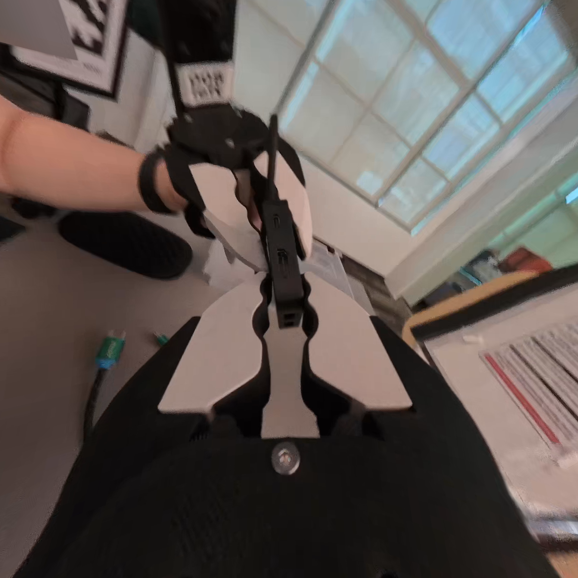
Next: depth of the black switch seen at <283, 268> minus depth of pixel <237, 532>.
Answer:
Roughly 7.3cm farther from the camera.
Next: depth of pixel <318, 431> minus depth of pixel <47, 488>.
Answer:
Roughly 16.9cm farther from the camera.
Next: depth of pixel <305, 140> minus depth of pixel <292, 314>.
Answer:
Roughly 246.2cm farther from the camera.
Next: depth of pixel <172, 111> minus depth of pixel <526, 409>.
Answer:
Roughly 206.4cm farther from the camera.
